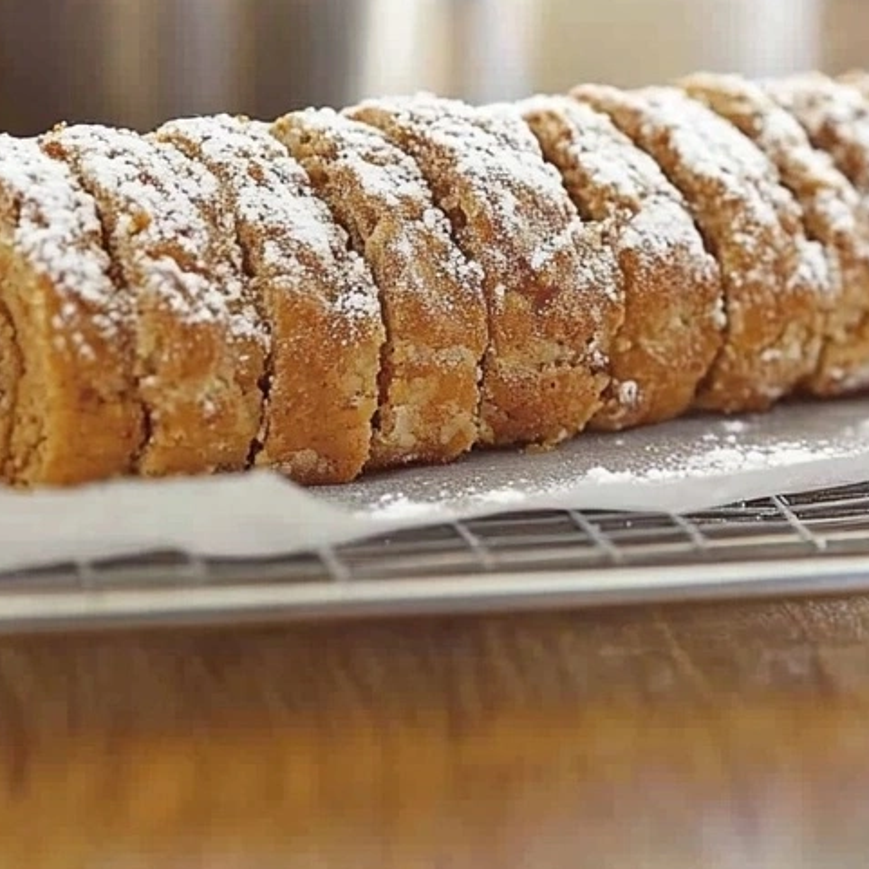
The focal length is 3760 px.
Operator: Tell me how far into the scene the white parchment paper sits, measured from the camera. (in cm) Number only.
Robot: 62.9
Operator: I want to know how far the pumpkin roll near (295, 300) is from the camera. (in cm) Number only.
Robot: 60.6
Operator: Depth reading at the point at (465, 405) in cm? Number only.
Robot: 62.4
